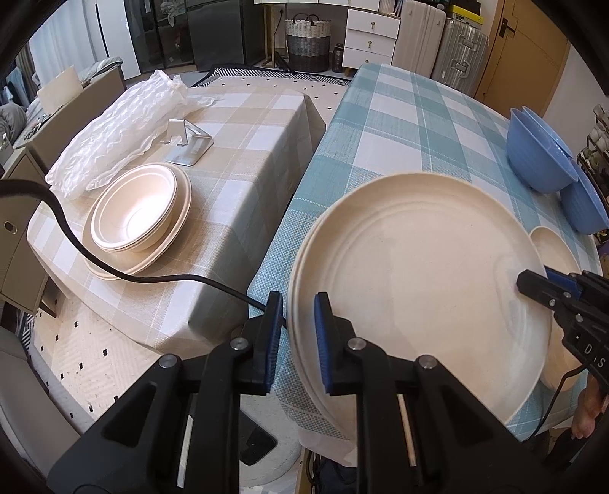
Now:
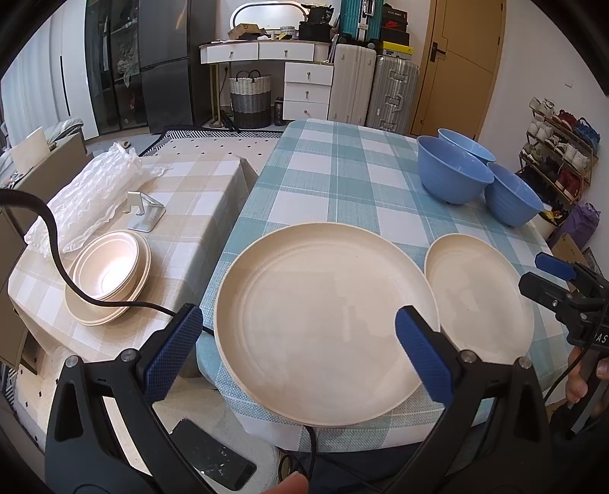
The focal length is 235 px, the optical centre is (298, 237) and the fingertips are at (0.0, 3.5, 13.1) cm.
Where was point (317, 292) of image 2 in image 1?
[424, 270]
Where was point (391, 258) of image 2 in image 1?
[507, 234]
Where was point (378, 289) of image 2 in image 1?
[493, 273]
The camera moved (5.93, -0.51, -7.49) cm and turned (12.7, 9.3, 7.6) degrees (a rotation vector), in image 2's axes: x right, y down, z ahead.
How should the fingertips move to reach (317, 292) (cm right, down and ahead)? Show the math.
In image 1: (424, 270)
Lens distortion: too large to triangulate
Depth by eye ≈ 26.2 cm
Right of the camera ≈ 2.2 cm
Down from the camera ≈ 6.3 cm
Offset = (right, down, depth) - fingertips = (2.2, 6.3, 26.2) - (0.0, 3.5, 13.1) = (2.2, 2.8, 13.1) cm
Between the fingers? no
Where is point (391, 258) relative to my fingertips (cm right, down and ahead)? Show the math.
In image 1: (507, 234)
Lens distortion: too large to triangulate
Depth by eye ≈ 27.7 cm
Right of the camera ≈ 11.6 cm
Down from the camera ≈ 2.7 cm
Offset = (right, down, depth) - fingertips = (11.6, 2.7, 27.7) - (0.0, 3.5, 13.1) = (11.6, -0.8, 14.6) cm
Between the fingers? no
